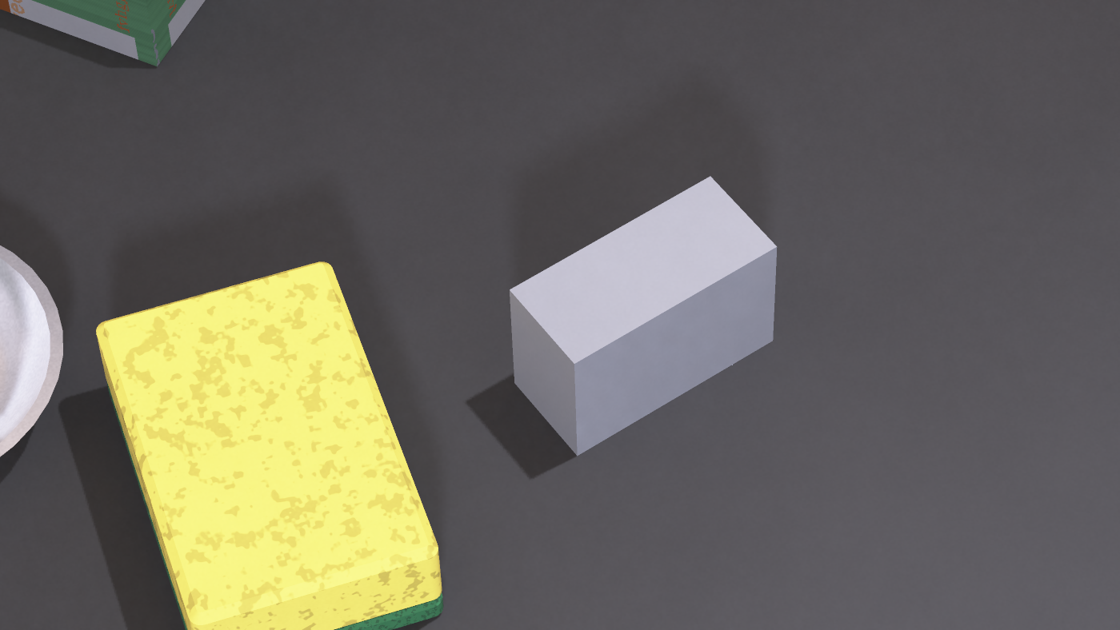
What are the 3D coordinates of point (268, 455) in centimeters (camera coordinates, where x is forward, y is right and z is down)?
(78.9, -6.4, 3.1)

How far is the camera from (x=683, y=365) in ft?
2.693

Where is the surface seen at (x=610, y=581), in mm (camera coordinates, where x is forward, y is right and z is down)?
(799, 11, 60)

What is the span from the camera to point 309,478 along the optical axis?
2.576ft

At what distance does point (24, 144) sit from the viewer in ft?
2.885

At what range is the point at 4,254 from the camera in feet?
2.753

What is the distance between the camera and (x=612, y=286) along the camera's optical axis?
31.64 inches

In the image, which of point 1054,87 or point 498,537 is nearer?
point 498,537

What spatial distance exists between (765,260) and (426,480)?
0.303 feet

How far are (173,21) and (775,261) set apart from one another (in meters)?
0.176

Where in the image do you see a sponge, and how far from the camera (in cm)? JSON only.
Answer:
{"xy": [270, 460], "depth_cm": 78.8}

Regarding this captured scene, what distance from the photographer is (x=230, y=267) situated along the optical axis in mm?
855

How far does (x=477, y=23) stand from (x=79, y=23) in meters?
0.100

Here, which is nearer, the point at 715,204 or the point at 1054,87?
the point at 715,204

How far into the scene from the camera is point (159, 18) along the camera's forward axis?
0.884 meters

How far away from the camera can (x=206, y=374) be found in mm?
803

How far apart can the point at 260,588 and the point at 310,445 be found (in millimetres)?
38

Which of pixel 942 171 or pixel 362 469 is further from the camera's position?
pixel 942 171
